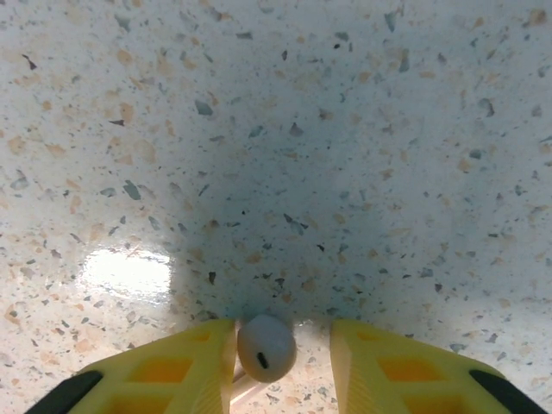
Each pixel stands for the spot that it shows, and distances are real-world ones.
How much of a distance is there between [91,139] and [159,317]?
4.9cm

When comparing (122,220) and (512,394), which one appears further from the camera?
(122,220)

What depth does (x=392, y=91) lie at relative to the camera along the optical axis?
2.93 inches

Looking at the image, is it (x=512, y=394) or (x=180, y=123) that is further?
(x=180, y=123)

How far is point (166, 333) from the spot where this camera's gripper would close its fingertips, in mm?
32

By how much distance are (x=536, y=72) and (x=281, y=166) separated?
2.34 inches

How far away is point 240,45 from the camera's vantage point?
72 millimetres

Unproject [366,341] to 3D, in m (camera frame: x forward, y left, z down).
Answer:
(0.076, -0.020, 0.029)

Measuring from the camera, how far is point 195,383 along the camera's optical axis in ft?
0.198

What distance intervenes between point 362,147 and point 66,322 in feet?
0.300

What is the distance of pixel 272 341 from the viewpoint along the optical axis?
0.086 m

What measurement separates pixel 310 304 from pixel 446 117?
2.22 inches

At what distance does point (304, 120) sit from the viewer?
0.076m

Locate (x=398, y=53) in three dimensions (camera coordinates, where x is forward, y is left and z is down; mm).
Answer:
(72, -26, -34)

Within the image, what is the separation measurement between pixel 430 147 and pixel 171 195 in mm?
62

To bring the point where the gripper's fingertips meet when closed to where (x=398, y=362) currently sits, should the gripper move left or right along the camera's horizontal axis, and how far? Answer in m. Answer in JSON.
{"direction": "right", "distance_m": 0.024}

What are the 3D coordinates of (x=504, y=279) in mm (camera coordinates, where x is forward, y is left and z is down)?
(88, -60, 18)

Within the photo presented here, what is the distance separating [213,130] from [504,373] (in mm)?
106

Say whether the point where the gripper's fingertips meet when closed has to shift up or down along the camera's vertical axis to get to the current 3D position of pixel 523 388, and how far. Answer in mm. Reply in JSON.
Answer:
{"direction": "down", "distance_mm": 18}

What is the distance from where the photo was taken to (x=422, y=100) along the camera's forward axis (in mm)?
75

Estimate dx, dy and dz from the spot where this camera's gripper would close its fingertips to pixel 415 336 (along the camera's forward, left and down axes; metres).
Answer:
(0.001, -0.037, 0.001)

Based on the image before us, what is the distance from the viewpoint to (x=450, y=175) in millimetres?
80

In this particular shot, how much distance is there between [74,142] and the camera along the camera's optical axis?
7.8 cm

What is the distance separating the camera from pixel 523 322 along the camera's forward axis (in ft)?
0.302
